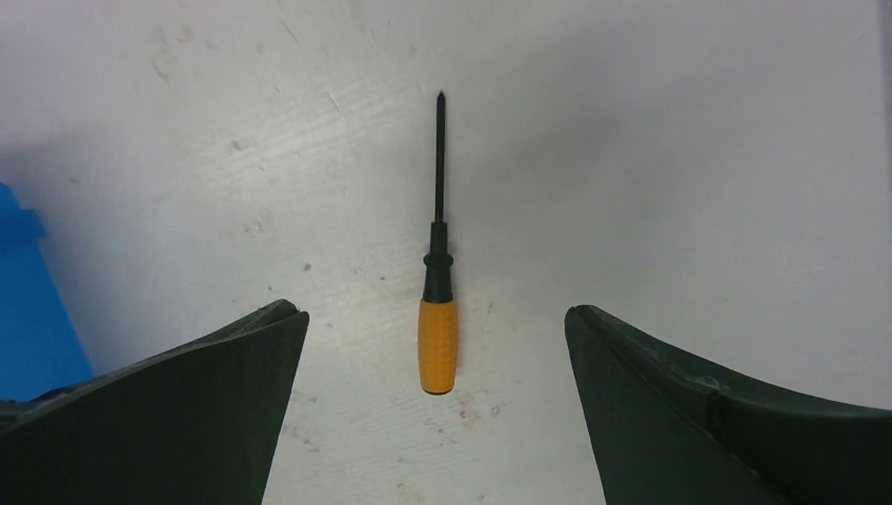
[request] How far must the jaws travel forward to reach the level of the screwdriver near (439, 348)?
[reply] 36 mm
